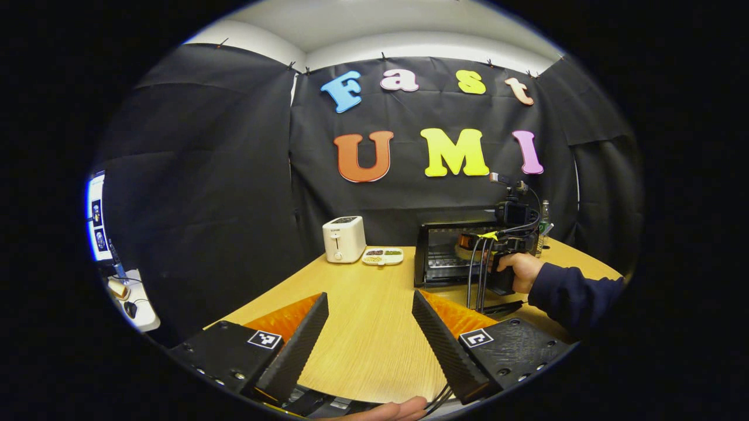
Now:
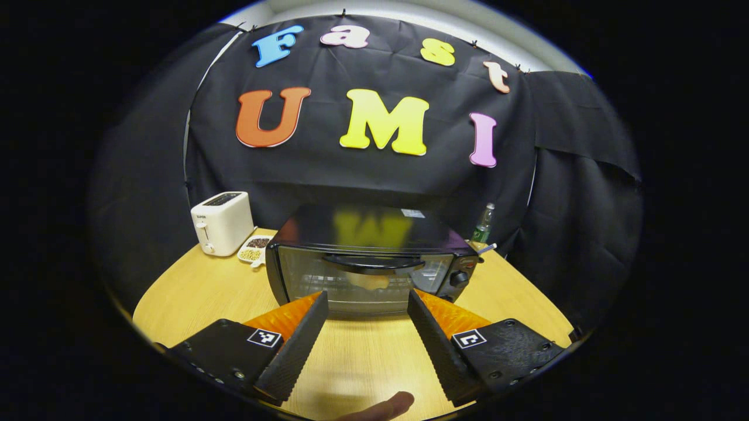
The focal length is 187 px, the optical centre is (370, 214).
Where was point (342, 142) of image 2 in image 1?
[427, 173]
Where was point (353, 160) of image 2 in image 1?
[437, 186]
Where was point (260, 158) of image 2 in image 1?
[363, 190]
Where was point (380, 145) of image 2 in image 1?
[455, 171]
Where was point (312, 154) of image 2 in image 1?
[407, 184]
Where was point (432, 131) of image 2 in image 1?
[490, 154]
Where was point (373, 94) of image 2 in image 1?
[439, 131]
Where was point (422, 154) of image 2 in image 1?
[487, 173]
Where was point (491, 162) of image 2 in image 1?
[540, 169]
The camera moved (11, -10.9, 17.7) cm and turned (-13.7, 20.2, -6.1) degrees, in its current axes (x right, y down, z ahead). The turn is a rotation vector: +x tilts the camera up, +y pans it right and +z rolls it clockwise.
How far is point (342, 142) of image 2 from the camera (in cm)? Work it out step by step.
Same point in image 1: (427, 173)
Lens distortion: too large to triangulate
Estimated depth ≈ 60.1 cm
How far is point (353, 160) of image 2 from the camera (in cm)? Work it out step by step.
Same point in image 1: (437, 186)
Lens distortion: too large to triangulate
Estimated depth ≈ 62.7 cm
